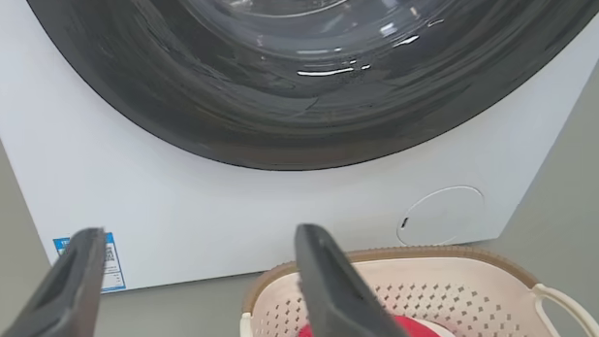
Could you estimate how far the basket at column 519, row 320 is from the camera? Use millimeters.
Roughly 559 mm.
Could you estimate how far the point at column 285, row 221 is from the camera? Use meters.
Its depth is about 0.587 m.
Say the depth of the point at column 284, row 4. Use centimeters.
I'd estimate 45.8 cm.
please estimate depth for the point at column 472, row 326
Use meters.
Somewhere near 0.596 m.
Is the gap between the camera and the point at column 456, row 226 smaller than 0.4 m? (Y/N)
N
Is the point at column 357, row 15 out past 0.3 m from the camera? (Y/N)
Y
